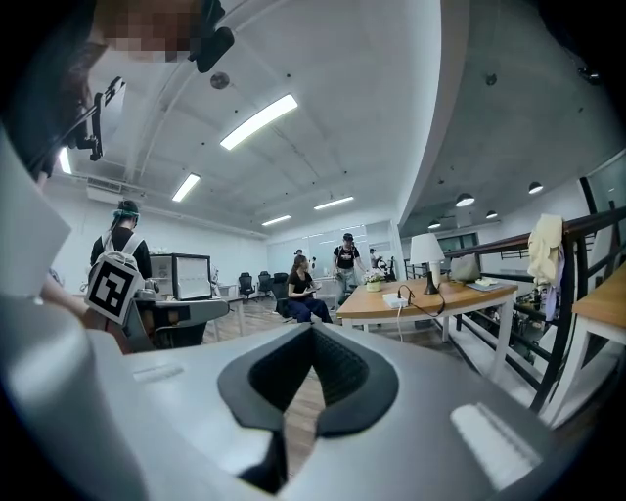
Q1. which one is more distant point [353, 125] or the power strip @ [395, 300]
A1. I think point [353, 125].

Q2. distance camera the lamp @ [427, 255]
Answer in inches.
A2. 27.7 inches from the camera.

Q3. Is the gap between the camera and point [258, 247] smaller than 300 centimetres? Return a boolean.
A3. False

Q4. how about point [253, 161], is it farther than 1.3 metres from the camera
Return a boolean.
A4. True

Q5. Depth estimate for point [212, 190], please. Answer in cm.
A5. Estimated at 382.6 centimetres.

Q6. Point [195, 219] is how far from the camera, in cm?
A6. It's 371.5 centimetres away.

